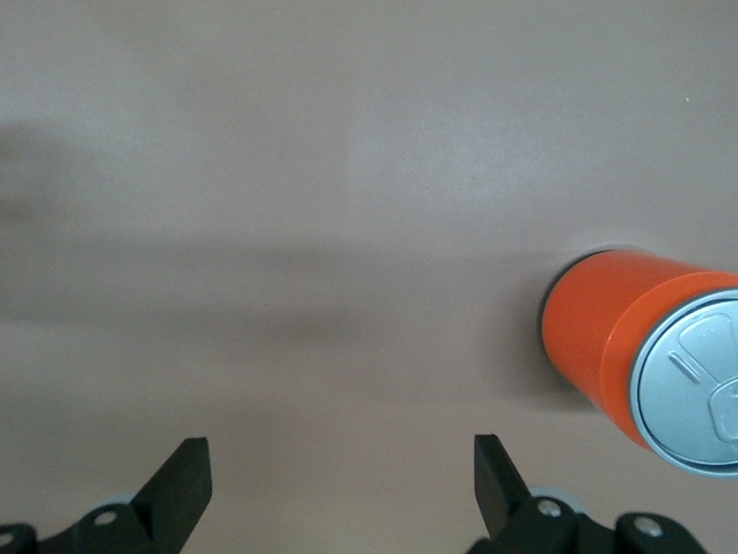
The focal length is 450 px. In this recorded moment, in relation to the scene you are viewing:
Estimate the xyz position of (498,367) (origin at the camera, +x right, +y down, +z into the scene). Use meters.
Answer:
(0.169, 0.118, 0.581)

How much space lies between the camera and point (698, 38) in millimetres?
504

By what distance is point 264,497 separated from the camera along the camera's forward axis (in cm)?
63.1

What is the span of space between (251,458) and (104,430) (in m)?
0.21

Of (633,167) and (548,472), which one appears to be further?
(548,472)

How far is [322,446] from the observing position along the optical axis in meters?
0.61

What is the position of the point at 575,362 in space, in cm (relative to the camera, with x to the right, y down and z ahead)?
(21.6, 8.9, 46.6)

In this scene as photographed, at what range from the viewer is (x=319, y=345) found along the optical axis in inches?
23.19

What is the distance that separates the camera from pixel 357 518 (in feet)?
2.06

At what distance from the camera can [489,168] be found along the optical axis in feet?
1.77

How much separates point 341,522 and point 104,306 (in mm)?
441

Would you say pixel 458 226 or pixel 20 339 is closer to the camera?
pixel 458 226

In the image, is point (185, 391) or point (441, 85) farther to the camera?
point (185, 391)

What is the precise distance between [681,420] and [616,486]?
291mm

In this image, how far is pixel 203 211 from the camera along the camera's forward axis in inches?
22.34

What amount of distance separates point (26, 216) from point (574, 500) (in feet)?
2.69

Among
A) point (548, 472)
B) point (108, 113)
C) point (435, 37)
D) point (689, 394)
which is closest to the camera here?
point (689, 394)

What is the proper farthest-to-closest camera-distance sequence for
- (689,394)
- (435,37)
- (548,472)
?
(548,472)
(435,37)
(689,394)

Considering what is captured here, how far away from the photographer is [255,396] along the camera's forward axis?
0.61m

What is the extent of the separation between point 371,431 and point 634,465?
35.7cm

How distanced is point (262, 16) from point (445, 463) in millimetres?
610

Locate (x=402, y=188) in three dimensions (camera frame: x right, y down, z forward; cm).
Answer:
(4.1, -10.9, 55.0)

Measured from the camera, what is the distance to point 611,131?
1.724ft
